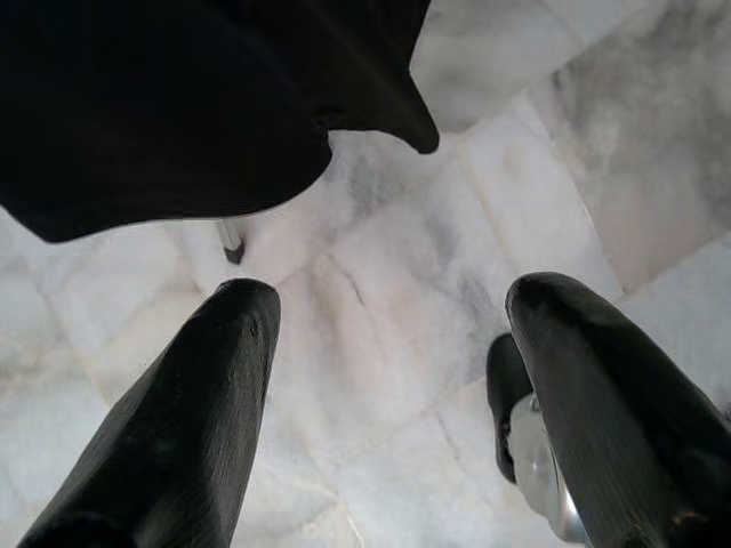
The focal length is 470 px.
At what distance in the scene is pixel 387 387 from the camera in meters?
0.652

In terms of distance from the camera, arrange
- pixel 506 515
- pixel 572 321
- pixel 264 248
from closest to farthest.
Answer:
pixel 572 321 < pixel 506 515 < pixel 264 248

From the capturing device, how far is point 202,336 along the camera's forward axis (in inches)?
2.85

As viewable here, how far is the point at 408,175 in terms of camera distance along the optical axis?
2.193ft

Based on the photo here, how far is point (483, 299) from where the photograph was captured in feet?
2.085

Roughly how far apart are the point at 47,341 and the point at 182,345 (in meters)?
0.876

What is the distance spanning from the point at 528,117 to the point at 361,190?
253 mm

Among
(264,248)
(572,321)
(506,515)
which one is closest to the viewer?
(572,321)

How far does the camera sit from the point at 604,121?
2.053 ft

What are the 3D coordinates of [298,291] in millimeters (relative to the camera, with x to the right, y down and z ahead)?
(-107, 25, 687)

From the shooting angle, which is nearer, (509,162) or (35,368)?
(509,162)

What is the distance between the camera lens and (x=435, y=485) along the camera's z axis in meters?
0.630

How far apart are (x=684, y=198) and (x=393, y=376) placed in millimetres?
449

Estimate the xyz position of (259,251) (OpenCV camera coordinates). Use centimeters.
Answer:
(-16.9, -3.4, 70.3)

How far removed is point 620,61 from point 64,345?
0.950m

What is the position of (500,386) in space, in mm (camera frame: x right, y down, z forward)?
(159, 138, 574)

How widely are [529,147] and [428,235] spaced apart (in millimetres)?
183

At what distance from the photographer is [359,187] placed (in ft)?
2.234

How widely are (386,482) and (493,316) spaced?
273 mm

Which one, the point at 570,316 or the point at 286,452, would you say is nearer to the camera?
the point at 570,316

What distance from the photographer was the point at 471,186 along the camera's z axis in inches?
25.60

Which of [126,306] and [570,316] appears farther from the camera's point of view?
[126,306]

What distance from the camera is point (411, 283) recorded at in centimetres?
65.6
